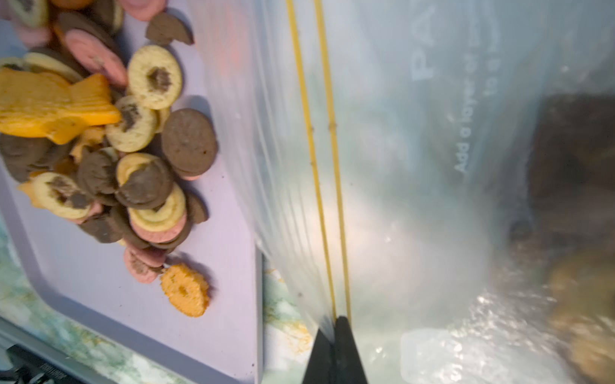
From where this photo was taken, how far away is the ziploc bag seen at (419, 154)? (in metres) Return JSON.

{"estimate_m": 0.108}

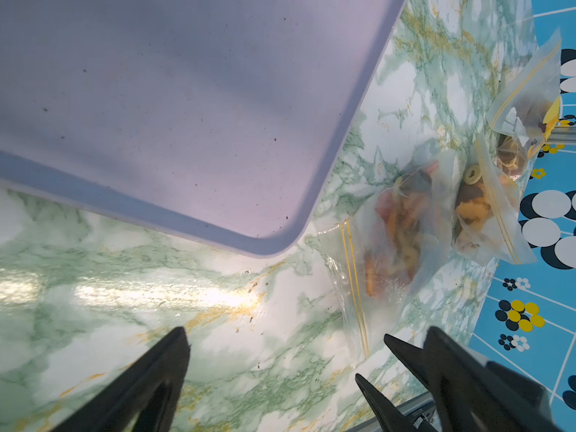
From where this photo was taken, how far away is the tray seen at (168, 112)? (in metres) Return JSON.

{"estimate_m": 0.138}

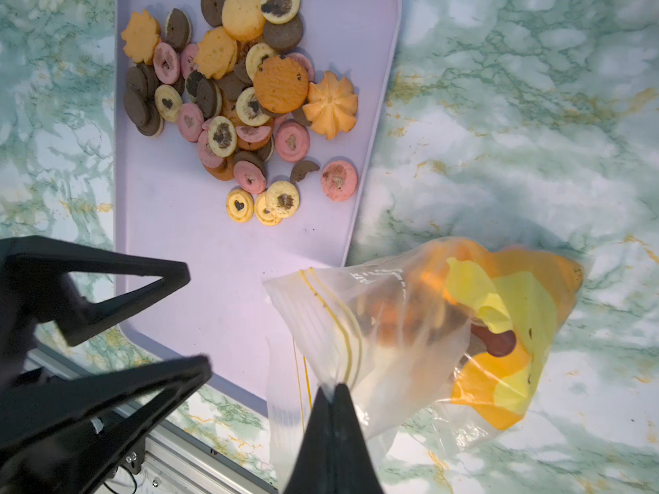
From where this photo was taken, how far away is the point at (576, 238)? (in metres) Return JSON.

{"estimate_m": 0.194}

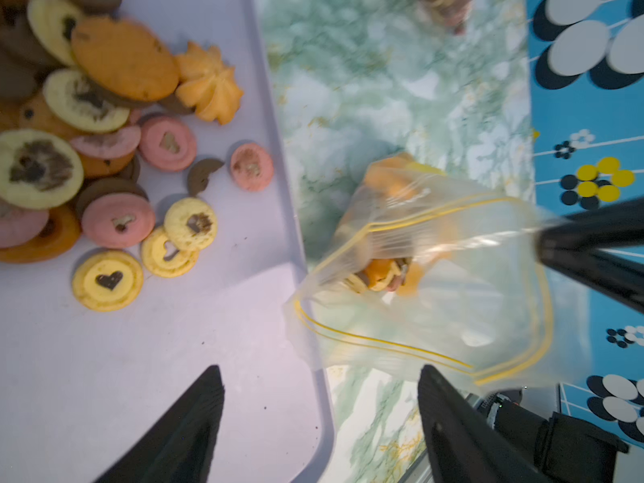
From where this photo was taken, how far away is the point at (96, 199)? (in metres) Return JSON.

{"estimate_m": 0.128}

